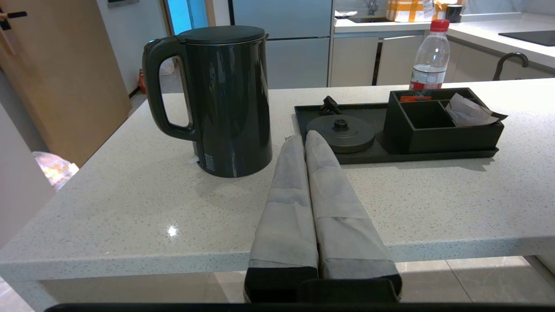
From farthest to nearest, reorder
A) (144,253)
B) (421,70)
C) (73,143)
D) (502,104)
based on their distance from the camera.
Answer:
1. (73,143)
2. (502,104)
3. (421,70)
4. (144,253)

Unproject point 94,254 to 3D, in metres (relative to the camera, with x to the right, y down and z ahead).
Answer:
(-0.244, 0.123, 0.372)

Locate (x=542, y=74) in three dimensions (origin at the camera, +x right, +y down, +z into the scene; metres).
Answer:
(1.072, -0.355, 1.142)

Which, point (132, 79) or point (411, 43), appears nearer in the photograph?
point (411, 43)

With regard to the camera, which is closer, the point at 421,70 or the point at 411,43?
the point at 421,70

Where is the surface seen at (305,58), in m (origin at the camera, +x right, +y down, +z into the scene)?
(0.179, -0.698, 1.911)

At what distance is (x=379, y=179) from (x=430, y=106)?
0.200 metres

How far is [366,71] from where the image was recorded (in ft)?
6.705

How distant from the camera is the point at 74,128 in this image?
195.2cm

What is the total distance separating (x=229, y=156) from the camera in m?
0.466

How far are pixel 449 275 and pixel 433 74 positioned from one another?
3.457ft

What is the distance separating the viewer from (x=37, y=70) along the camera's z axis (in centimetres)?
165.3

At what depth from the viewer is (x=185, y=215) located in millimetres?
416

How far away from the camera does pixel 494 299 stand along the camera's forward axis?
1154 mm

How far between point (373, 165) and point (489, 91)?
1.768ft

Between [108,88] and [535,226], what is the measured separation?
2.824 metres

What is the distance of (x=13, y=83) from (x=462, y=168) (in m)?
2.099

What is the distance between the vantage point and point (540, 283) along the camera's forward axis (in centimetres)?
120.7

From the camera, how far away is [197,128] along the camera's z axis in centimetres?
45.0

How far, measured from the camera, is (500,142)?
1.863 feet

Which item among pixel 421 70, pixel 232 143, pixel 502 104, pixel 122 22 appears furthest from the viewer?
pixel 122 22

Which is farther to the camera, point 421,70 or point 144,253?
point 421,70

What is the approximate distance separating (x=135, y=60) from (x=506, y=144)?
3.631 meters
